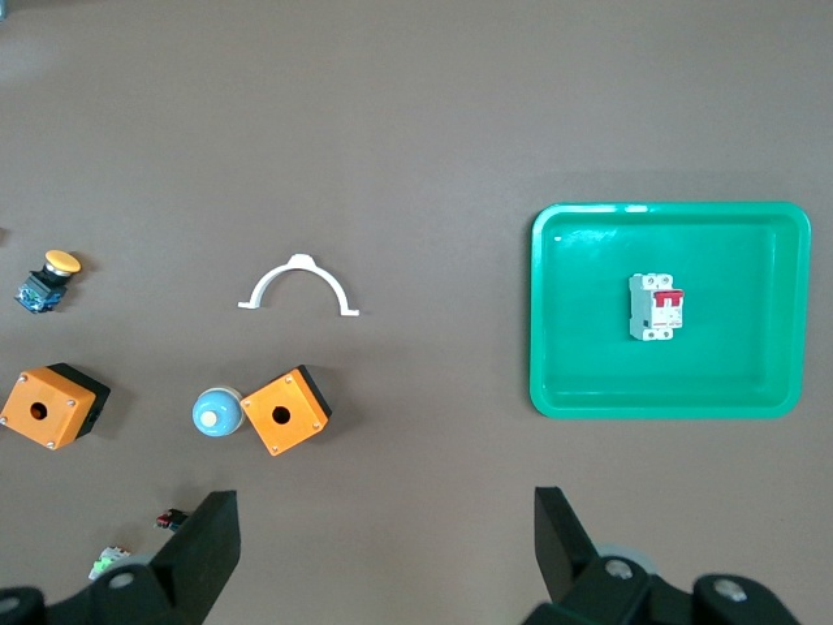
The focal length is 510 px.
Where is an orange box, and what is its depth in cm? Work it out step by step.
Position in the image: (288, 410)
Endpoints: (256, 429), (319, 392)
Size in the image = sqrt((319 - 256)**2 + (429 - 392)**2) = 73 px
True size ~ 8.5 cm
Depth = focal length * true size / size in the image = 510 * 8.5 / 73 = 59.4 cm
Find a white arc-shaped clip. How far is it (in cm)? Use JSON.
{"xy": [302, 261], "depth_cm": 62.8}
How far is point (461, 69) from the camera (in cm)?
61.5
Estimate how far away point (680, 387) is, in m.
0.643
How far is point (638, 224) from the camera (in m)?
0.627
